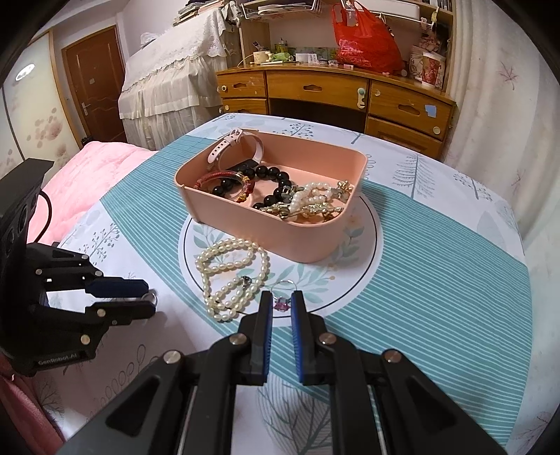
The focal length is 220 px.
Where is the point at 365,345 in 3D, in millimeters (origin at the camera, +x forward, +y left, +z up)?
(131, -60, -74)

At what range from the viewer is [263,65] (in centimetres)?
83.9

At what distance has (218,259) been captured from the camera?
18.7 cm

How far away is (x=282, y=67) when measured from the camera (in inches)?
28.89

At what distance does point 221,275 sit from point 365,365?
0.457 feet

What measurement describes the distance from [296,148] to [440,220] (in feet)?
0.633

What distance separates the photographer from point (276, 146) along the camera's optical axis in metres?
0.252

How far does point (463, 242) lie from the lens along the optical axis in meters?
0.176

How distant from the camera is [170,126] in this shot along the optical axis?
4.098ft

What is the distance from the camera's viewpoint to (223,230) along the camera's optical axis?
0.206 m

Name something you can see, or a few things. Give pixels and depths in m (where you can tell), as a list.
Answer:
- box [280, 224]: 0.151 m
- ring [150, 297]
- pink stone [281, 302]: 0.158 m
- necklace [233, 276]

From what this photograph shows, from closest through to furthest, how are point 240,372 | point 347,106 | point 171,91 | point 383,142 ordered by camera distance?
point 240,372 → point 383,142 → point 347,106 → point 171,91

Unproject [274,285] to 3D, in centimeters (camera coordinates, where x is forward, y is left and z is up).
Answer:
(16.8, 0.5, -3.5)

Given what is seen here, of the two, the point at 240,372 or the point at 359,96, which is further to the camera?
the point at 359,96

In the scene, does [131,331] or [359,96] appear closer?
[131,331]

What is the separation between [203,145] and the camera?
1.145 ft

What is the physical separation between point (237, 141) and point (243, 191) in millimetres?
66
